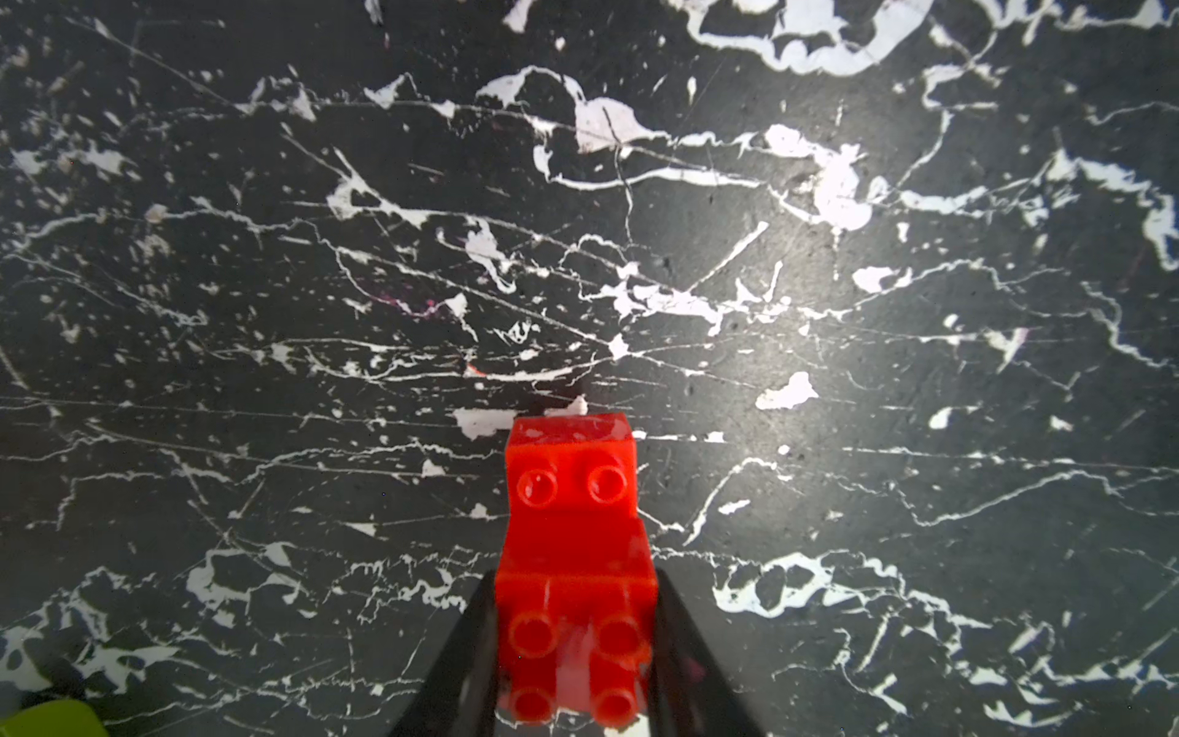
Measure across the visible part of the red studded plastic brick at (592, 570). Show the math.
Real size ≈ 2.9 cm
Edges: (498, 570), (654, 570)
Size in the image = 654 − 498 = 156 px
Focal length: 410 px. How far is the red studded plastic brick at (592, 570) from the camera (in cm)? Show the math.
Depth = focal length × real size / size in the image = 410 × 2.9 / 156 = 7.6 cm
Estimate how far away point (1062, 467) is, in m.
0.144
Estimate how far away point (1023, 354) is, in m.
0.134
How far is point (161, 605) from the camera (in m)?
0.149
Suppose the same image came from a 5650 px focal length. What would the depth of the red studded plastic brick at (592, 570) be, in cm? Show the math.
Depth = focal length × real size / size in the image = 5650 × 2.9 / 156 = 105.0 cm
